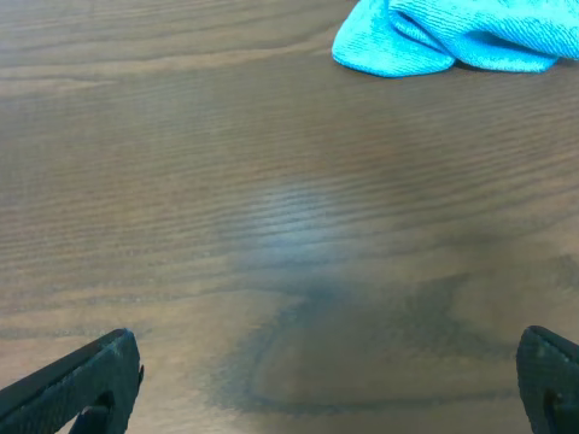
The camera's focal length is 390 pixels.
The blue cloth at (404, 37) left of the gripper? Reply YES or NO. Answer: NO
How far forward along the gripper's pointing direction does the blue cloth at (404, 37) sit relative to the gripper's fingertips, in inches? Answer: To be level with the blue cloth at (404, 37), the gripper must still advance 8 in.
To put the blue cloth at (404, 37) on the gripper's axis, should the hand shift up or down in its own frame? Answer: For pointing at the blue cloth at (404, 37), the required vertical shift in the gripper's frame is up.
